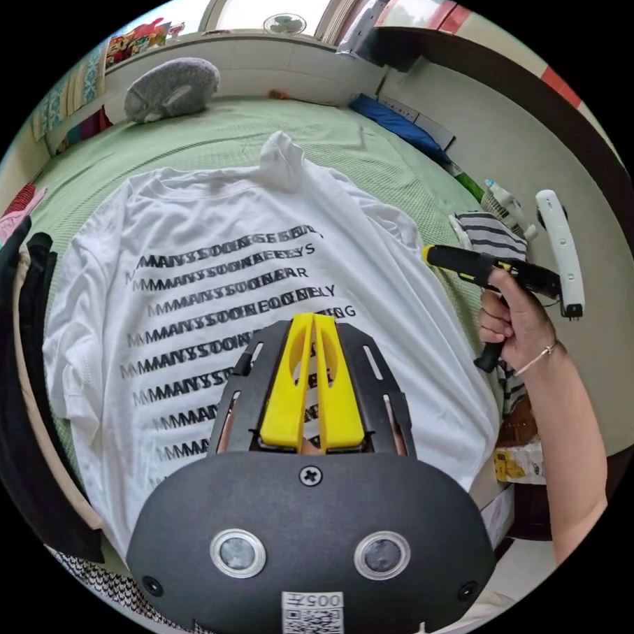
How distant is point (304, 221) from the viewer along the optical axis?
9.54 inches

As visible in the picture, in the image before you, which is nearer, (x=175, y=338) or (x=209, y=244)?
(x=175, y=338)

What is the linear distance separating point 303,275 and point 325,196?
133mm

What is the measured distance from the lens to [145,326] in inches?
5.97

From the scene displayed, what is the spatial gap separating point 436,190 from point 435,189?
0.011m

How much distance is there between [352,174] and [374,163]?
152 millimetres

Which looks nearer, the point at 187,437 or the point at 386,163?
the point at 187,437

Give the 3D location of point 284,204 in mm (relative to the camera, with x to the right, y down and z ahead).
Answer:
(-46, -159, 252)

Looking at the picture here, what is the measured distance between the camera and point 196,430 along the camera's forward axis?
0.132 metres

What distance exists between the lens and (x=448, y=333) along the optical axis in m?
0.243

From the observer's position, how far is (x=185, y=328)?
163 mm

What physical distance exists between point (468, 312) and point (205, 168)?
1.829ft

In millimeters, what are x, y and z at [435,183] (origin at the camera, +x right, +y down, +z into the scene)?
(445, -506, 565)

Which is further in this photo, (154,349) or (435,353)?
(435,353)

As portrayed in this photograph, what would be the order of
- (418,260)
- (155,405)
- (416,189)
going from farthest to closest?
(416,189) → (418,260) → (155,405)

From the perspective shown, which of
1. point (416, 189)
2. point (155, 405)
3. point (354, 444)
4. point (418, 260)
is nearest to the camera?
point (354, 444)

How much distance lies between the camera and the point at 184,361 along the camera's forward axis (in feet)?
0.499

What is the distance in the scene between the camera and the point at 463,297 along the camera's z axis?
0.960 ft

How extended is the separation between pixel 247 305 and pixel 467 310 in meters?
0.342

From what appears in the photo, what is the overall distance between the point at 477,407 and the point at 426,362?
138 mm

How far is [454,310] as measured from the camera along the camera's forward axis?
10.30 inches

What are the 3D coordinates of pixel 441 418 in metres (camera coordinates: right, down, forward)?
(0.160, 0.127, 0.201)

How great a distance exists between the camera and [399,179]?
441mm
